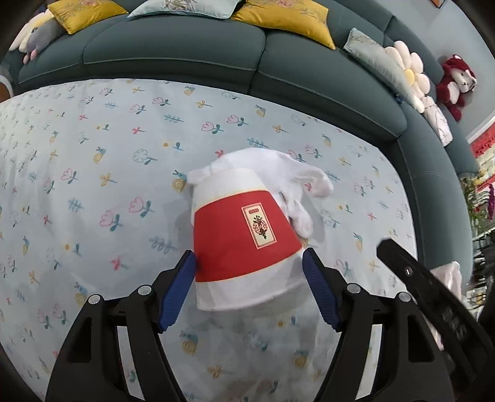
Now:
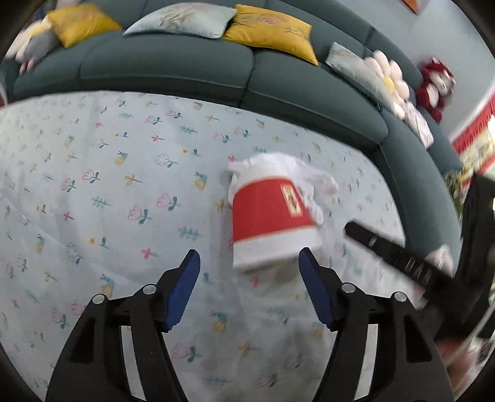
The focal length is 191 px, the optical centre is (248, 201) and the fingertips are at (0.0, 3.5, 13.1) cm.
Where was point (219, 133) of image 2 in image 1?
[209, 122]
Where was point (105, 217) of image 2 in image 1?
[79, 222]
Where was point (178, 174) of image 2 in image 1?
[155, 173]
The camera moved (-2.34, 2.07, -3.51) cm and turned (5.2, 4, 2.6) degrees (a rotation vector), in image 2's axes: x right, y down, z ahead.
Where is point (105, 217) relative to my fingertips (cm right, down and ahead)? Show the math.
In image 1: (79, 222)
Lens distortion: too large to triangulate
Depth ≈ 14.1 cm
Right of the camera ≈ -13.4 cm
Down from the camera ≈ 1.5 cm
From the fingertips = (right, down, depth) − fingertips = (-13.4, 1.5, 14.1) − (0.0, 3.5, 13.1) = (-13.4, -2.0, 1.0) cm
Would closing now pinch that exact spot? no
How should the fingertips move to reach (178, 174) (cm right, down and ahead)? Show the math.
In image 1: (155, 173)
Lens distortion: too large to triangulate
Depth ≈ 18.8 cm
Right of the camera ≈ -7.3 cm
Down from the camera ≈ -2.8 cm
From the fingertips = (right, down, depth) − fingertips = (-7.3, -2.8, 18.8) − (0.0, 3.5, 13.1) = (-7.3, -6.3, 5.7) cm
Would closing now pinch that exact spot? no
